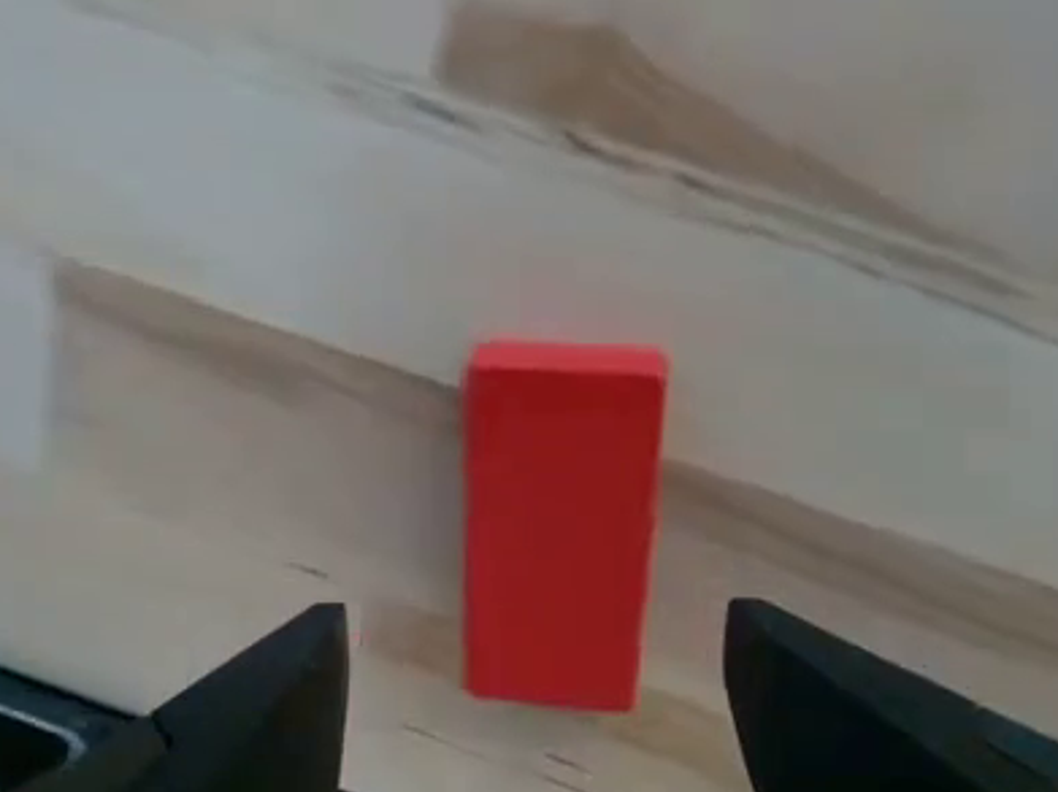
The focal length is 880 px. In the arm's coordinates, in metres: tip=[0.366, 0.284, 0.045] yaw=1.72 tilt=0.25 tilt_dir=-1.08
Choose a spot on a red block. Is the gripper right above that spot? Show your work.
Red block: pixel (561, 525)
Spot straight below the gripper: (576, 524)
Gap right in the picture ≈ -0.002 m
Gap up in the picture ≈ -0.001 m
Picture right, in the arm's axes = (cos(yaw), sin(yaw)) = (cos(1.72), sin(1.72)) = (-0.149, 0.989)
Picture up, in the arm's axes = (-sin(yaw), cos(yaw)) = (-0.989, -0.149)
Move = gap right * picture right + gap up * picture up = -0.002 * (-0.149, 0.989) + (-0.001) * (-0.989, -0.149) = (0.001, -0.002) m
Target = tip + move = (0.366, 0.284) + (0.001, -0.002) = (0.367, 0.282) m
Length of the move = sqrt(0.001^2 + (-0.002)^2) = 0.002 m
Lined up (within 0.02 m)? 0.002 < 0.02, so yes
